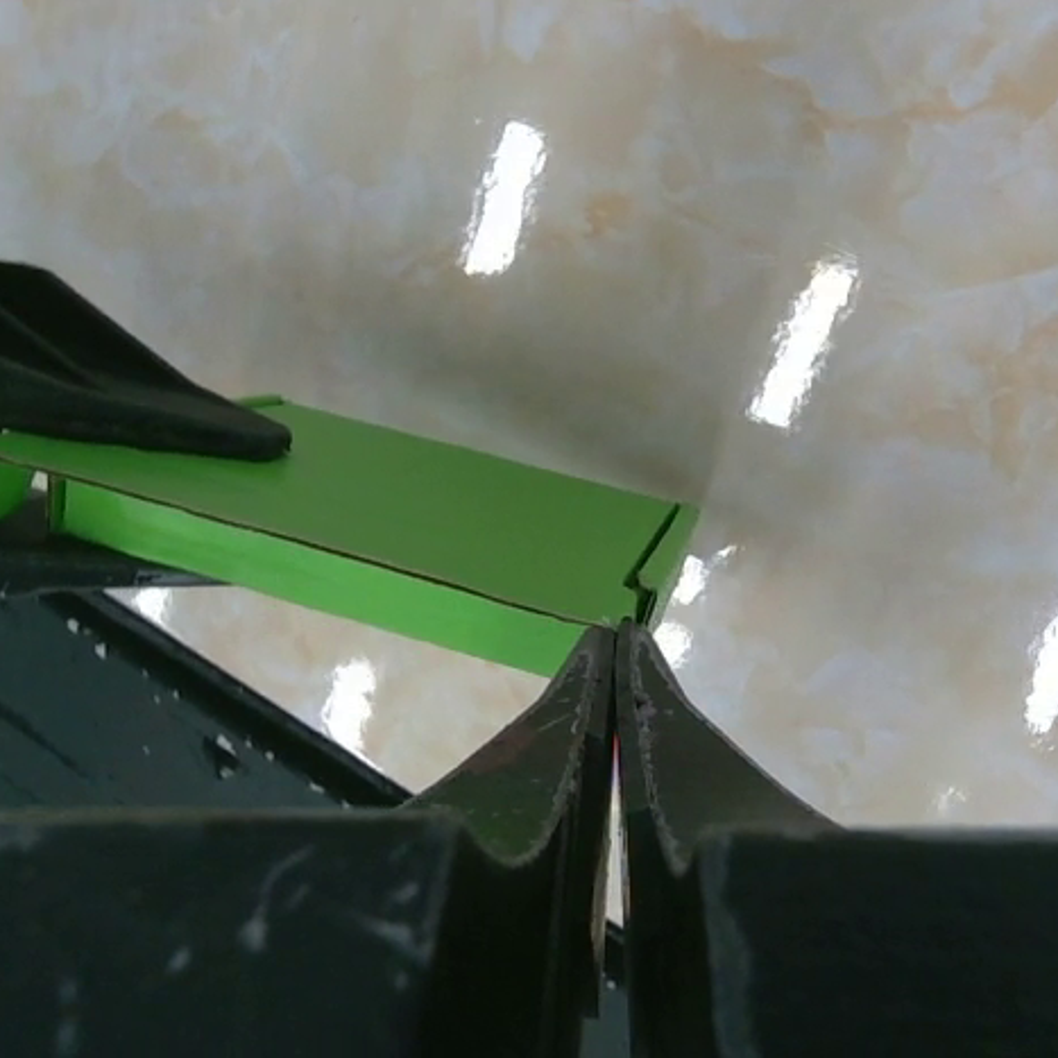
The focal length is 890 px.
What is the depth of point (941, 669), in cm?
24.5
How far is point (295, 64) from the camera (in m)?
0.271
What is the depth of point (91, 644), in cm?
35.5
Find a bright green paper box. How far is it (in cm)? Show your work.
Location: (474, 553)
Opposite edges: (8, 433), (664, 602)
Apparent span = sqrt((664 - 8)^2 + (602 - 433)^2) = 677 px
Actual span: about 13.2 cm
Distance from the camera = focal length * actual span / apparent span = 890 * 13.2 / 677 = 17.4 cm
